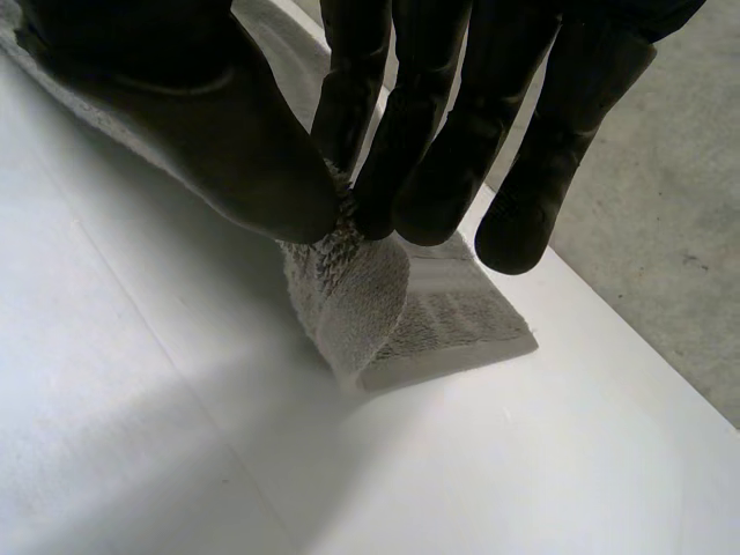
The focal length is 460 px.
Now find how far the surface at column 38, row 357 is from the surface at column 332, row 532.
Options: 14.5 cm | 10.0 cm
14.5 cm
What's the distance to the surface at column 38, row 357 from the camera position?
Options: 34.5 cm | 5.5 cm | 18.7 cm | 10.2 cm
18.7 cm
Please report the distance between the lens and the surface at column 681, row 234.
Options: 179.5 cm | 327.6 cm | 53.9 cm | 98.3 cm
53.9 cm
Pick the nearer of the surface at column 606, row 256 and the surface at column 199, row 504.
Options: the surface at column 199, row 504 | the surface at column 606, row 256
the surface at column 199, row 504
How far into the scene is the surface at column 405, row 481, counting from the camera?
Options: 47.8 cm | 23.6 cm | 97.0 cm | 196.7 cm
23.6 cm
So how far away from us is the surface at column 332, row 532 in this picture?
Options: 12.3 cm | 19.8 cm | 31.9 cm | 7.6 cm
19.8 cm
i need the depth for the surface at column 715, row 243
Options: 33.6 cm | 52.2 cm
52.2 cm
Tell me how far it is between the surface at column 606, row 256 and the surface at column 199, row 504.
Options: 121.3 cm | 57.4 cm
57.4 cm
